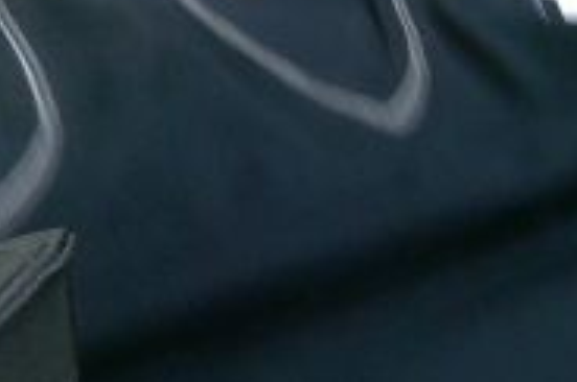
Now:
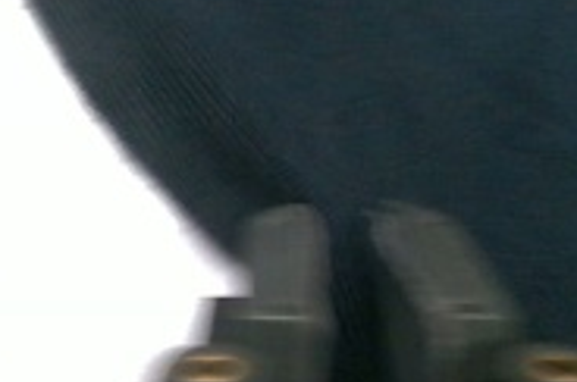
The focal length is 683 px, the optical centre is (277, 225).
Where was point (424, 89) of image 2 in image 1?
out of view
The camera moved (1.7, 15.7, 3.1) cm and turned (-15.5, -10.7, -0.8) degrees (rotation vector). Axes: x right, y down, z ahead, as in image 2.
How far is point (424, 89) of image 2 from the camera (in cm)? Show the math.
Same point in image 1: out of view, so can't triangulate
Estimated depth ≈ 12.1 cm
